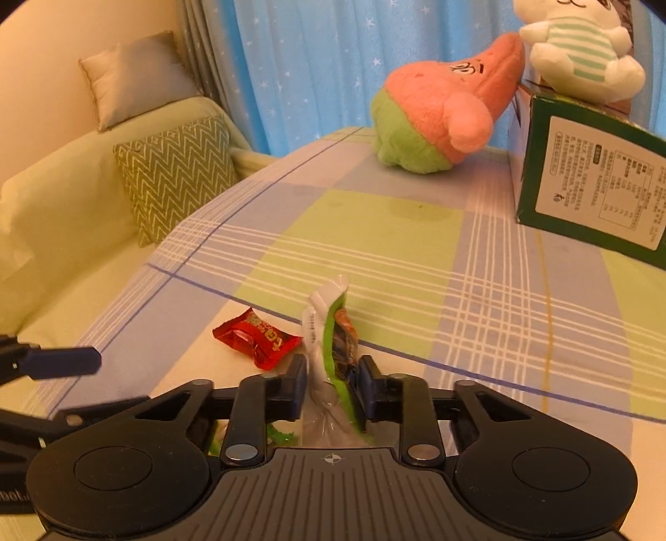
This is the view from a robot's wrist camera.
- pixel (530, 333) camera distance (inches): 6.7
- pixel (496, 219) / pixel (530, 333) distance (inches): 5.3
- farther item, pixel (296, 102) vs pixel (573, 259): pixel (296, 102)
